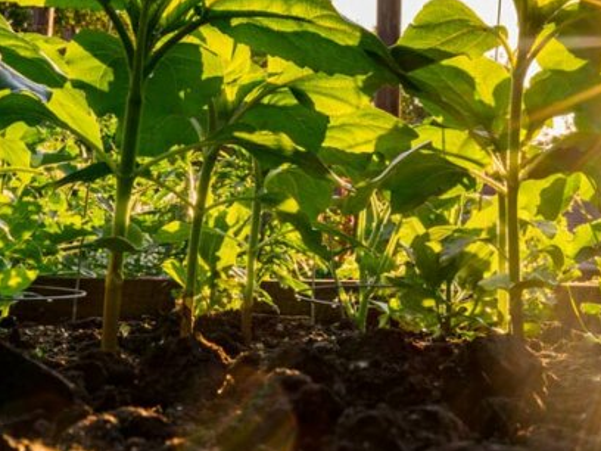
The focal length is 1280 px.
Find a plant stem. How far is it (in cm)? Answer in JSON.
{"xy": [122, 190], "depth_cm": 101.5}
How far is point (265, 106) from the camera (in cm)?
116.9
